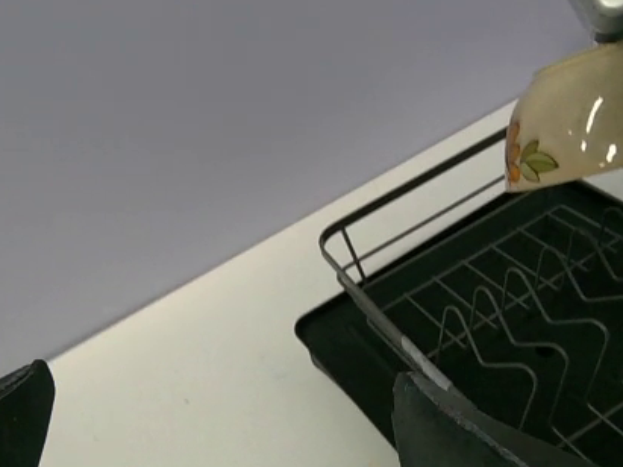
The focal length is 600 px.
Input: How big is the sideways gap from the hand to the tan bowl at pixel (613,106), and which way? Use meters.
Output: It comes to 0.187 meters to the right.
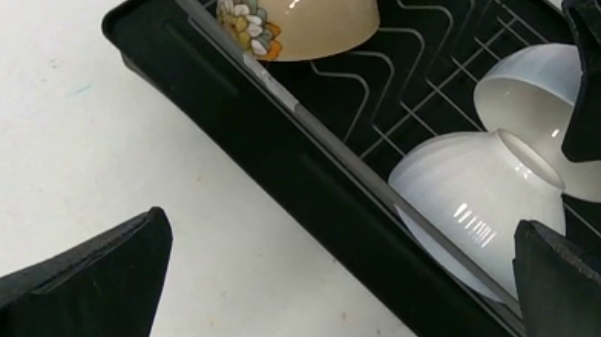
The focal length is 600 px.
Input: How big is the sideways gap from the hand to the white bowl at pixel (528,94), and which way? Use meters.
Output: It comes to 0.101 meters to the right.
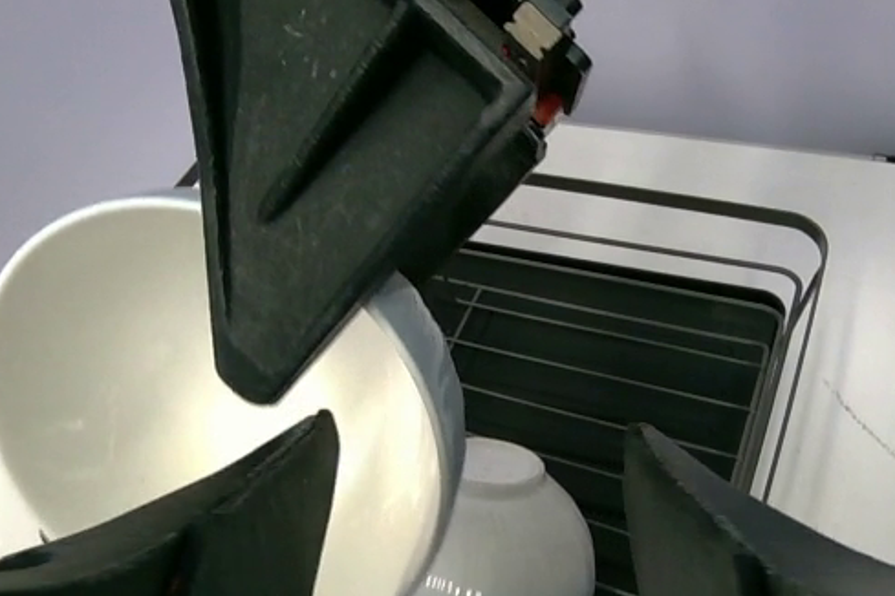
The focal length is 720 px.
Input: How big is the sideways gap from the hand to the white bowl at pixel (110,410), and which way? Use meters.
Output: It comes to 0.101 meters to the left.
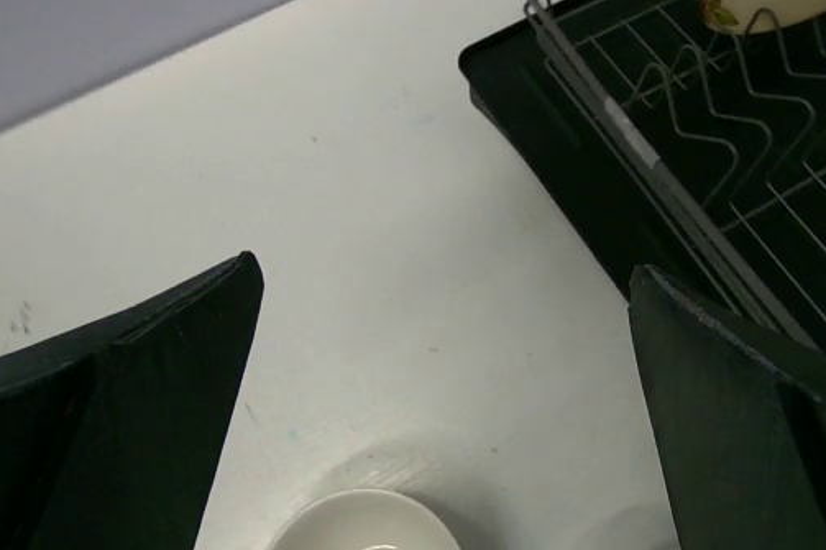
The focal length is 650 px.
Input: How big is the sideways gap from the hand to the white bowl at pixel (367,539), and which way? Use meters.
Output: It comes to 0.055 meters to the left.
